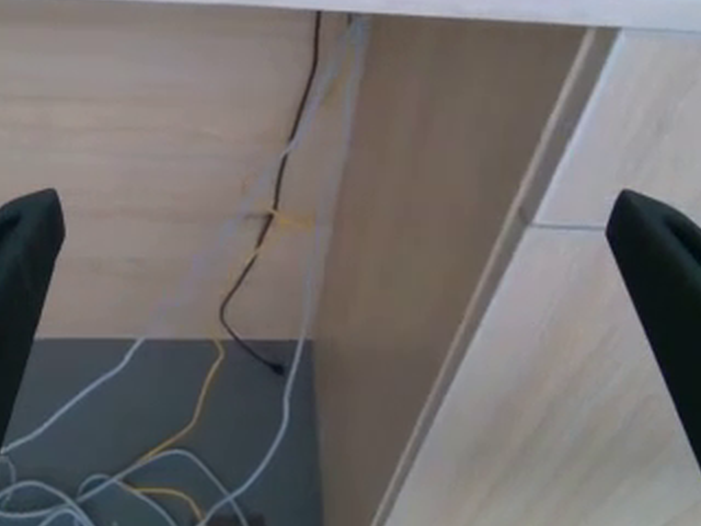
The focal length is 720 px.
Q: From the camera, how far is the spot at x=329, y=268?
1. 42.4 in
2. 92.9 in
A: 1.
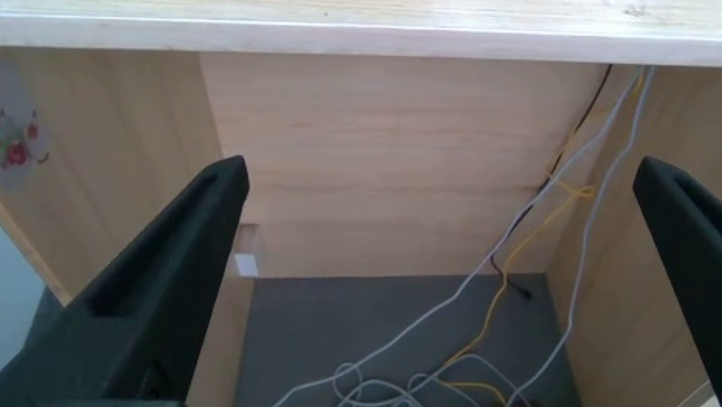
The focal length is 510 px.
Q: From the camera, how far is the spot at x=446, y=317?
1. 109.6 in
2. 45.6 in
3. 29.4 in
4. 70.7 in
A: 2.
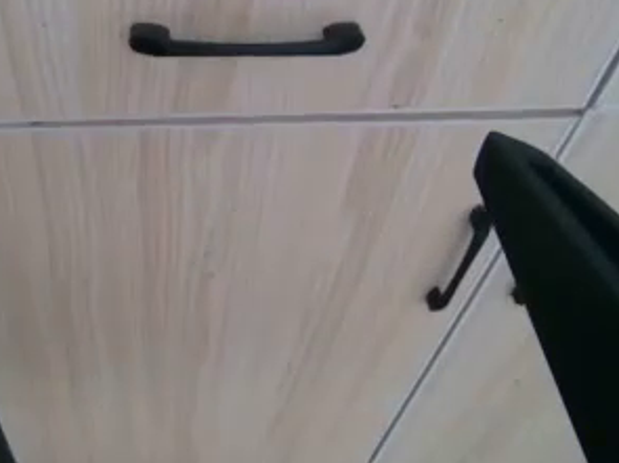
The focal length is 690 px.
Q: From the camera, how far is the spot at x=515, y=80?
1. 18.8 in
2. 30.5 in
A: 1.
